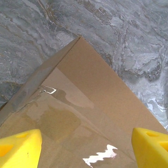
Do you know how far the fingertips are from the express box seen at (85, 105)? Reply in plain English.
Distance from the fingertips to the express box seen at (85, 105): 3.7 cm.
